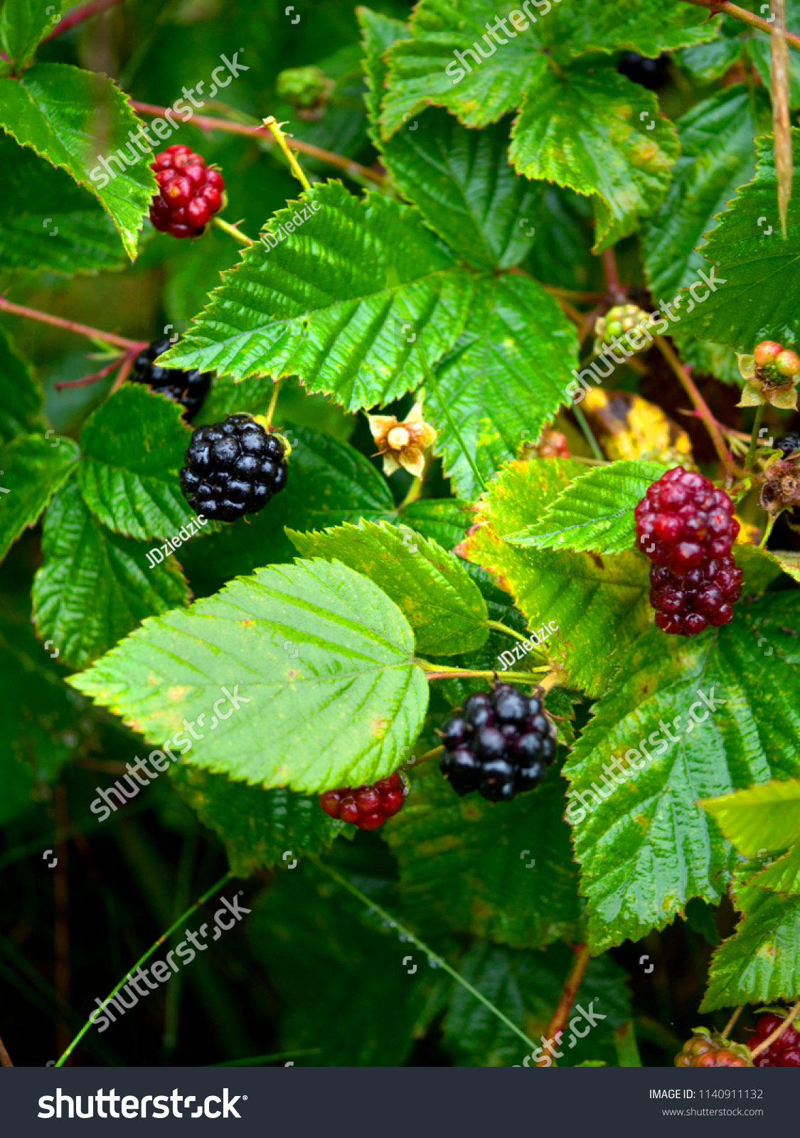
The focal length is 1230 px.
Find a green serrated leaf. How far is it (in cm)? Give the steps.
Position in the image: (284, 677)
Endpoints: (73, 677), (424, 684)
Apparent size = √((424 - 73)² + (684 - 677)²) = 351 px
True size ≈ 6.5 cm
Depth = focal length × true size / apparent size = 1230 × 6.5 / 351 = 22.8 cm
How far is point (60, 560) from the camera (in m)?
0.296
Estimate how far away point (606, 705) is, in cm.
25.5
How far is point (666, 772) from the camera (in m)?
0.254
